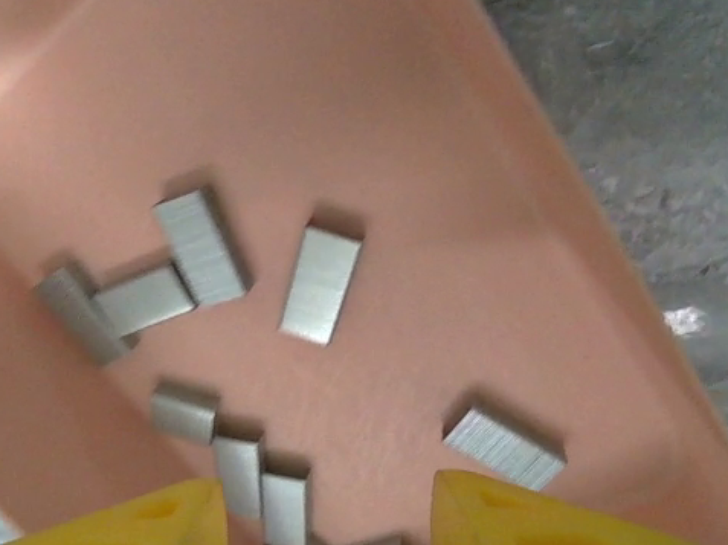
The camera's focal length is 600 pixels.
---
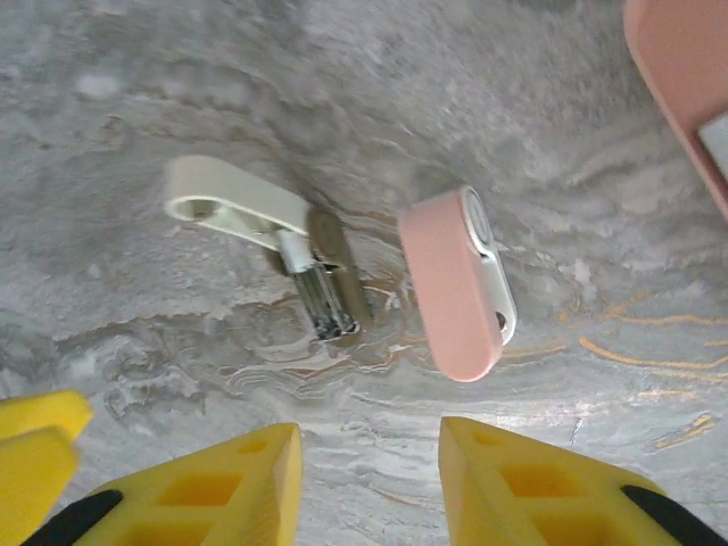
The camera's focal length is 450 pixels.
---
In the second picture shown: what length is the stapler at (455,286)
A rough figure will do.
63 mm
